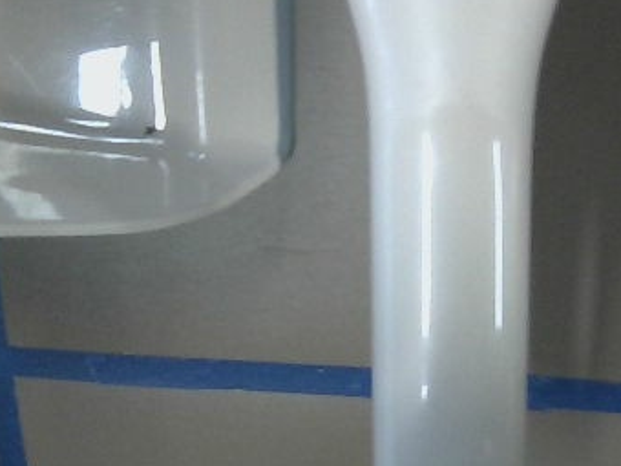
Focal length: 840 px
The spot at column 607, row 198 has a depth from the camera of 20 cm.
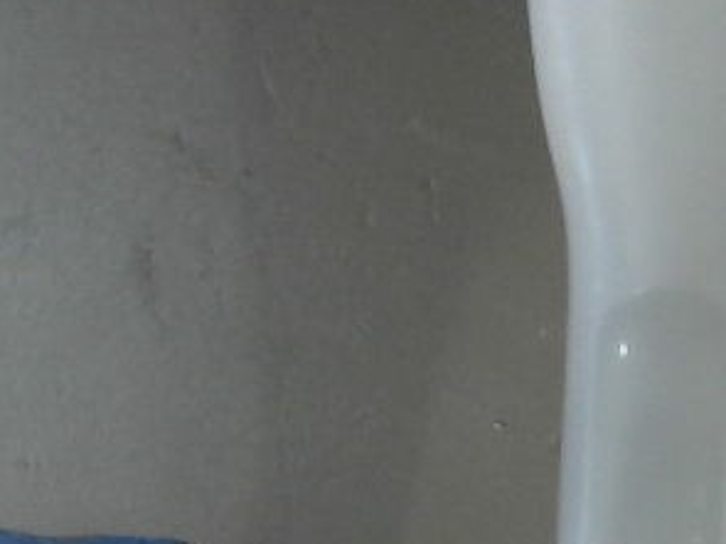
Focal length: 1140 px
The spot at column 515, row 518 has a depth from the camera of 21 cm.
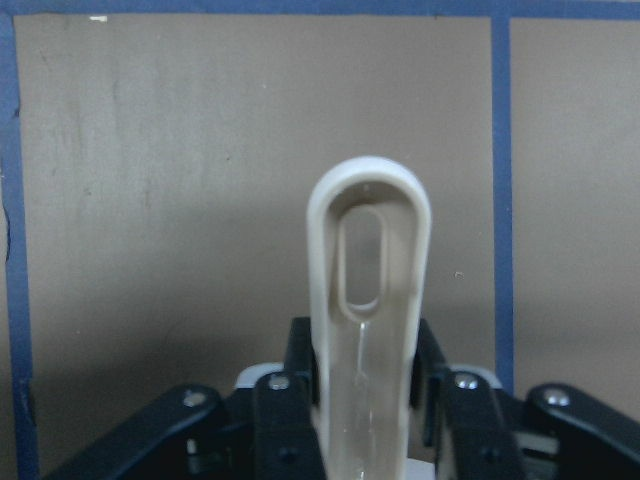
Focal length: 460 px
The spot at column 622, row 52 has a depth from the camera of 24 cm.
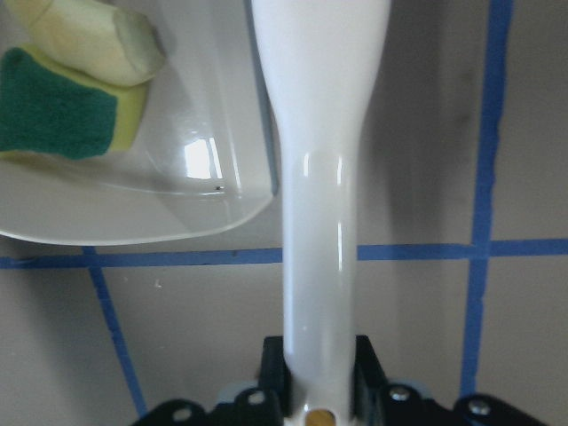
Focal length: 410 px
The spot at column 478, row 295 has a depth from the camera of 24 cm.
